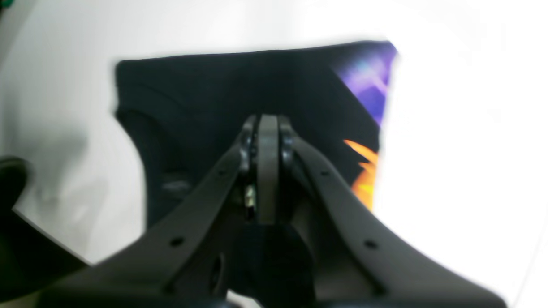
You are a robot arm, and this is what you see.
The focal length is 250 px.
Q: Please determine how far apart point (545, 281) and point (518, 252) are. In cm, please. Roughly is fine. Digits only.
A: 2
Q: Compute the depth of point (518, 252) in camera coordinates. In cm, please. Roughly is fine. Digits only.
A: 16
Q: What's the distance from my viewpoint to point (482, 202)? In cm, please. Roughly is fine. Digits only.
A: 17
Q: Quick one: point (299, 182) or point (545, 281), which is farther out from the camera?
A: point (545, 281)
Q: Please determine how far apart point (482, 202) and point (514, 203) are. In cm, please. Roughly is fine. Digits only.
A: 2
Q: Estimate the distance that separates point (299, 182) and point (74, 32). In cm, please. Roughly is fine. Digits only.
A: 44
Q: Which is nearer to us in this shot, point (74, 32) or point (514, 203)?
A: point (514, 203)
